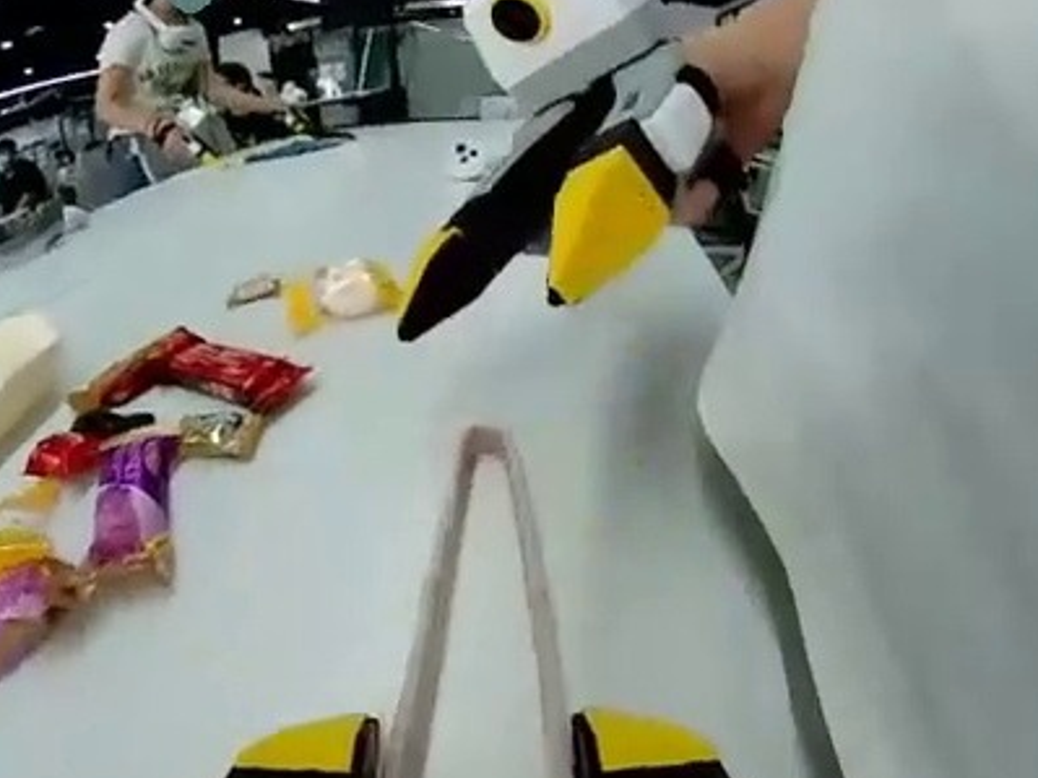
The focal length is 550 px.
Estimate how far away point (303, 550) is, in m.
0.171
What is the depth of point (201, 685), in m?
0.131
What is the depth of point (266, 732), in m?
0.121
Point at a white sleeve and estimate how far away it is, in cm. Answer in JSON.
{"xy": [123, 45], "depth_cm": 91.6}
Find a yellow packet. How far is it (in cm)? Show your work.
Position in the image: (355, 287)
Edges: (287, 307), (393, 279)
Size in the image = √((393 - 287)² + (307 - 279)²) = 110 px
Actual size ≈ 6.6 cm
Distance from the camera = focal length × actual size / size in the image = 550 × 6.6 / 110 = 33.0 cm
